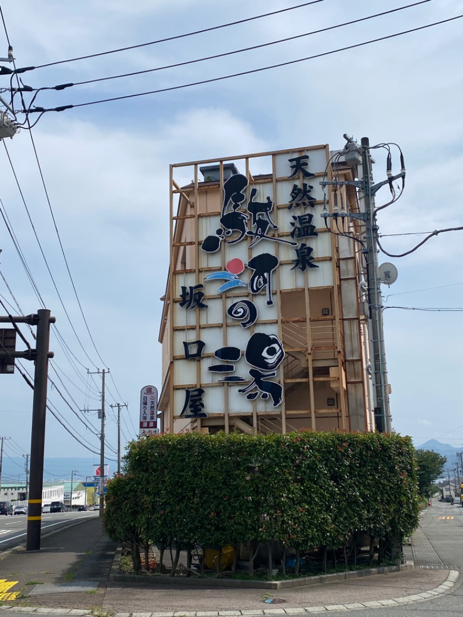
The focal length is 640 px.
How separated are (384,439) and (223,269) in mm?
10315

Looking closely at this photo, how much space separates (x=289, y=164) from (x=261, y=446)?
13223 mm

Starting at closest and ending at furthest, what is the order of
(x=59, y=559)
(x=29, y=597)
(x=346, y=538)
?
1. (x=29, y=597)
2. (x=346, y=538)
3. (x=59, y=559)

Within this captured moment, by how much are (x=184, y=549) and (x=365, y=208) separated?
9.55 metres

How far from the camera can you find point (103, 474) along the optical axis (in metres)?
50.4

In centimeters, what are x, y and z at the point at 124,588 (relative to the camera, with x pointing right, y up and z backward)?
(-196, -511, -1159)

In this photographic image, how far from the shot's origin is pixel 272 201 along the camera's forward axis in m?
22.6

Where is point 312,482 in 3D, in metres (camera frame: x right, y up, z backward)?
(1.61, -3.45, -12.59)

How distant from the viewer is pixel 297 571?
12148mm

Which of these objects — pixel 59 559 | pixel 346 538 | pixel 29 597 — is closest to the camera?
pixel 29 597

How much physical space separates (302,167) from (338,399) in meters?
8.35

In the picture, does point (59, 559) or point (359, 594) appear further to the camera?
point (59, 559)

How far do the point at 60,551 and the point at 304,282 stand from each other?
1131 centimetres

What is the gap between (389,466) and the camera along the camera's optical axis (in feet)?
45.1

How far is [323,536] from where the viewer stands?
1238 centimetres

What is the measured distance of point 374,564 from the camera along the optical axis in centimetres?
1376

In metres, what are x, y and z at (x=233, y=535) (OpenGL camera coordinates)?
(0.04, -4.24, -11.90)

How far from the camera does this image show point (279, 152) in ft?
75.4

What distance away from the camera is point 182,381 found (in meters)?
21.9

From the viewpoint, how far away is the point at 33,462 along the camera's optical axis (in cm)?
1941

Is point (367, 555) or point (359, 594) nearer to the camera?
point (359, 594)

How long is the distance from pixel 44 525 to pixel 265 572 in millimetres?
22923

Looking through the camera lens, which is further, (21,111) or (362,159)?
(362,159)
